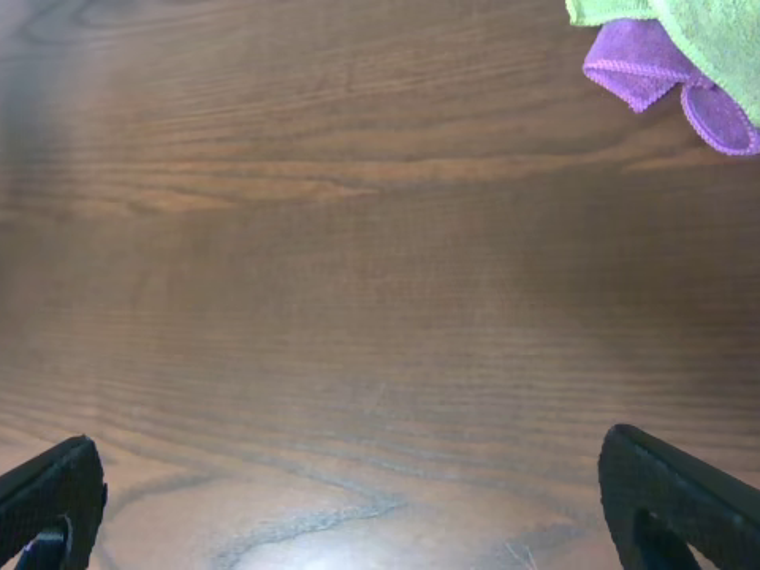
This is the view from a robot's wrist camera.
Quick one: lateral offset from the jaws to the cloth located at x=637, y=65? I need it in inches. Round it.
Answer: right 6
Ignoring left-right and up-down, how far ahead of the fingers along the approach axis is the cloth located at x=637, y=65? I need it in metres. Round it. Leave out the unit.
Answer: 0.23
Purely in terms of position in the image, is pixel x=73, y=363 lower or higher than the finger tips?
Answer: higher
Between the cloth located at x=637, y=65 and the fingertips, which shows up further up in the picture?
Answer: the cloth located at x=637, y=65
